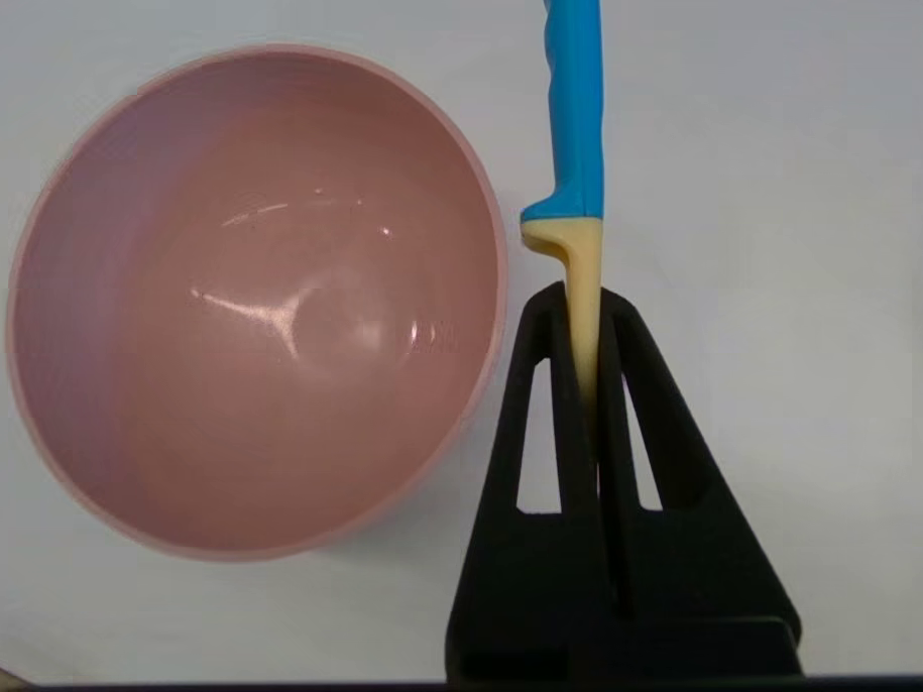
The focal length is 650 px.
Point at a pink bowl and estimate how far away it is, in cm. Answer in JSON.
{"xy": [251, 299], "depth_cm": 24.5}
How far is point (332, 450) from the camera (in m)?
0.226
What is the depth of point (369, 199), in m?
0.240
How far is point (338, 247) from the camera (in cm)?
24.7
